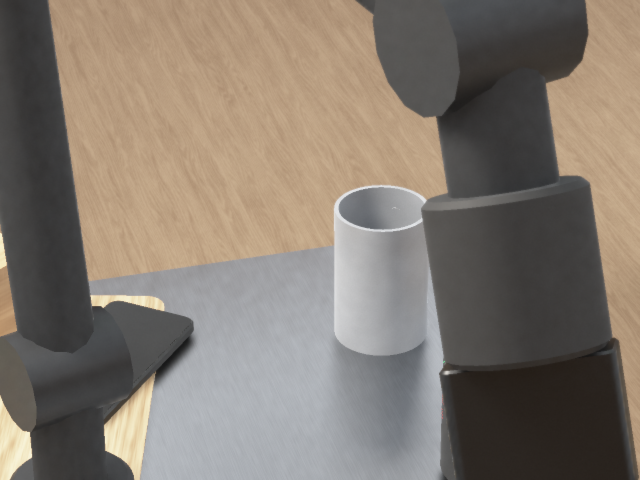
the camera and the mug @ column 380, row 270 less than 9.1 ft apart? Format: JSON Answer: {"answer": true}
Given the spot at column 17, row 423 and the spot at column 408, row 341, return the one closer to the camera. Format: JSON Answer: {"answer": "spot at column 17, row 423"}
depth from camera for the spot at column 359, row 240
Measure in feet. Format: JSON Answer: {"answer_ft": 5.1}
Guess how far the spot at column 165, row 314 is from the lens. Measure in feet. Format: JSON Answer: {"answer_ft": 5.3}
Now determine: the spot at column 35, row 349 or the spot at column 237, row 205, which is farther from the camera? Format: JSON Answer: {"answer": "spot at column 237, row 205"}
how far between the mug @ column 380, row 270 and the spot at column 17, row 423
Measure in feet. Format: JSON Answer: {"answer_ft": 1.1}
